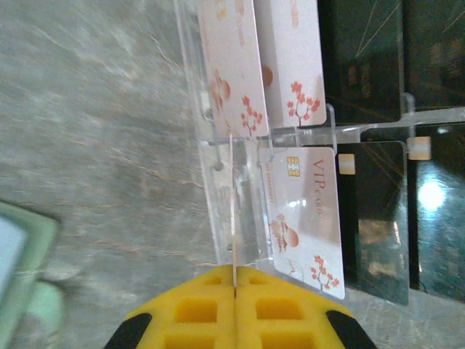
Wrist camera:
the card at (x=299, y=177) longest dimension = 8cm
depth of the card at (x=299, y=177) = 16cm
